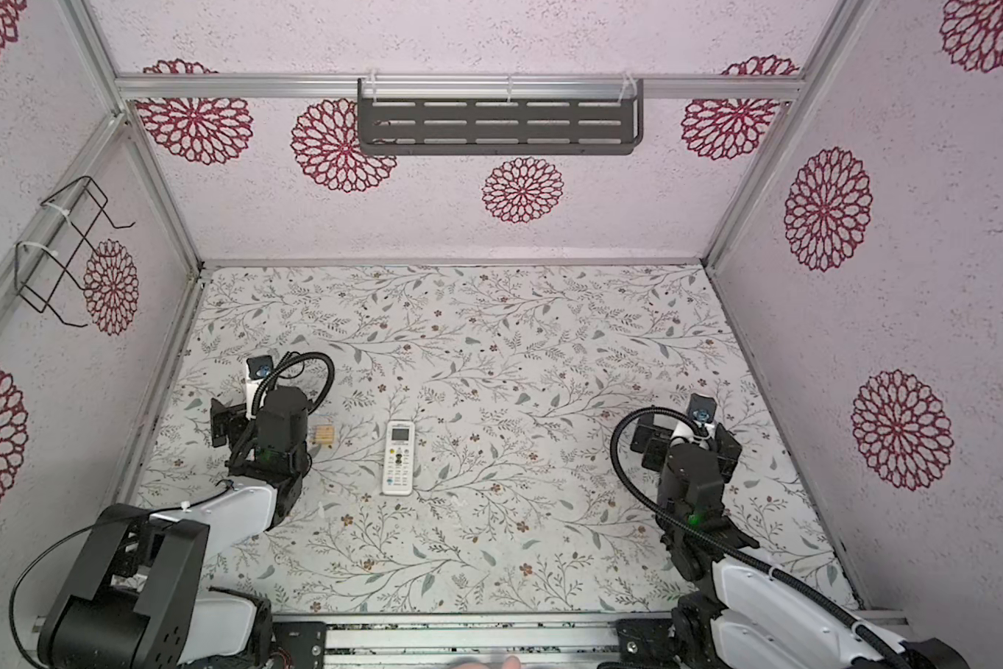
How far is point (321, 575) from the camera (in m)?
0.82
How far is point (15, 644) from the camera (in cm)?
40.0
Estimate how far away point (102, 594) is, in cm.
44.6
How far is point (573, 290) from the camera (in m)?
1.19
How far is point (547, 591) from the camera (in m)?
0.81
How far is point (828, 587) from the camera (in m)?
0.81
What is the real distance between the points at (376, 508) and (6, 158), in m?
0.72
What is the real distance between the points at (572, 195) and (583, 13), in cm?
37.0
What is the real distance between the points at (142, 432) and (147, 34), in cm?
68.4
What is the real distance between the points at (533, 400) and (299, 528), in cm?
46.2
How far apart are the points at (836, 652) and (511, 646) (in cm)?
42.0
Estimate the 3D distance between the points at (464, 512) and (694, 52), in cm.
85.4
